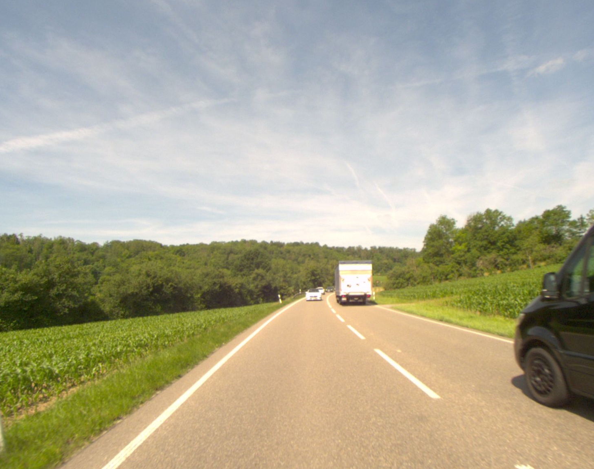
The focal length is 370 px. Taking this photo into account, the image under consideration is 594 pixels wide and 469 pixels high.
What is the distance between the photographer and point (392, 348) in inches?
375

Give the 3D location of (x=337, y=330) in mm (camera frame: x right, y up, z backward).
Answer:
(1589, -3696, -13993)

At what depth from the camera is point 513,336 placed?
33.0 feet

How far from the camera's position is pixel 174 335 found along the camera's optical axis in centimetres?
1647

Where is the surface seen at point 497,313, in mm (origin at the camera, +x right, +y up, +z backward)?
(10637, -4165, -19235)

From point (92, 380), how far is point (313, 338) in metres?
6.36

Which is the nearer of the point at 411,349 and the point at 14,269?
the point at 411,349

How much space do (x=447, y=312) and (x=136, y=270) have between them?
58.9 meters

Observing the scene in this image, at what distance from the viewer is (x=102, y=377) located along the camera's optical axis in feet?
29.9

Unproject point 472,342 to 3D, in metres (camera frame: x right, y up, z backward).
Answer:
(4.97, -3.04, -10.13)

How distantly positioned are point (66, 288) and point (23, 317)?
610 cm

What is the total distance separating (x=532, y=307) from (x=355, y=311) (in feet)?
34.3

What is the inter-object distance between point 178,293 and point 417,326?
61406 millimetres

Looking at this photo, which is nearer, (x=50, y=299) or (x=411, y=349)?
(x=411, y=349)

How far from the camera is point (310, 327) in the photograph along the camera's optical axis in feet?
49.9

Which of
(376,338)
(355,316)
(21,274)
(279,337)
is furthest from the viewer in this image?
(21,274)

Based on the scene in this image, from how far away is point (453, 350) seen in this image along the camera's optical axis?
354 inches

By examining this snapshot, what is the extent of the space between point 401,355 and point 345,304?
2218 centimetres

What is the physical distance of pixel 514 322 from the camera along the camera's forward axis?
1550cm

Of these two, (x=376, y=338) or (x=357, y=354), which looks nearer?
(x=357, y=354)

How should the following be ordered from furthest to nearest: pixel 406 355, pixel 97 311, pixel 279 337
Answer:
pixel 97 311 → pixel 279 337 → pixel 406 355

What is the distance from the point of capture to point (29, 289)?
47.8 meters

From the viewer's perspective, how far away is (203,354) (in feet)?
28.3
